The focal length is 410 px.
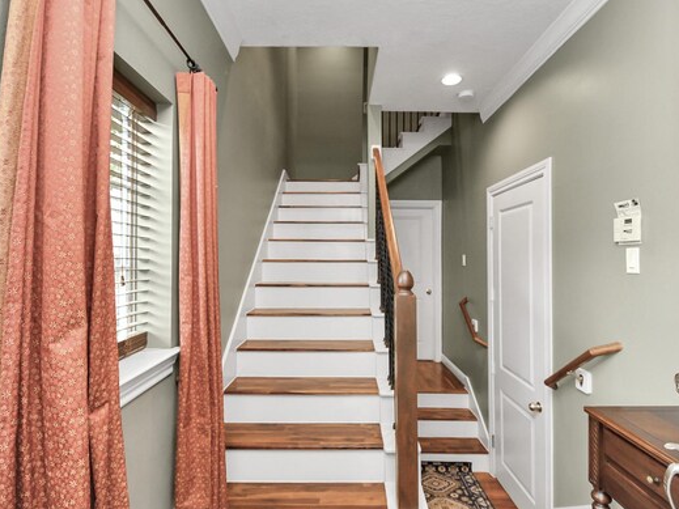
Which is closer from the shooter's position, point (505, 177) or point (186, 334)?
point (186, 334)

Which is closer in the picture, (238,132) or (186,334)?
(186,334)

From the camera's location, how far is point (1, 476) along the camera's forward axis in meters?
0.74

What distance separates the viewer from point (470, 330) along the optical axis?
12.1 ft

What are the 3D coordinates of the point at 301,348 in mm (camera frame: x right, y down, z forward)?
(-228, 567, 2491)

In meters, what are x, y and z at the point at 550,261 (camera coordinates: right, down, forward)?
(1.18, 0.04, 2.28)

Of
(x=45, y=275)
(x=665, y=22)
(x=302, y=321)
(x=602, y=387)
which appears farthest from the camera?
(x=302, y=321)

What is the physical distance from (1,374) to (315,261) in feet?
8.56

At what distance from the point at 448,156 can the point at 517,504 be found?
10.7ft

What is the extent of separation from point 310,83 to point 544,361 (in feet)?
15.0

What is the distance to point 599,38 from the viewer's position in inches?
69.9

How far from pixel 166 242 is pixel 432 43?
1781 millimetres

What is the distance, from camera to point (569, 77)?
2028 millimetres

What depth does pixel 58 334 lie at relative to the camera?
0.81 m

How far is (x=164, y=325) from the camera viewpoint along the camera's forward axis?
157 centimetres

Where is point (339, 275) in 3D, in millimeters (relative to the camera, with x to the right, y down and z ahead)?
(2, 164, 3246)

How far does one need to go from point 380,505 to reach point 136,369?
1190mm

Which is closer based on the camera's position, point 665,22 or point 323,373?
point 665,22

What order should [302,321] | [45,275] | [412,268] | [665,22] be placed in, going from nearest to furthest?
[45,275]
[665,22]
[302,321]
[412,268]

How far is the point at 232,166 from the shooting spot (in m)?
2.43

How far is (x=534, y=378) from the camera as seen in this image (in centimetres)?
246

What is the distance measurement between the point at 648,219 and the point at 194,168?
1719mm

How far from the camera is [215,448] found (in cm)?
163
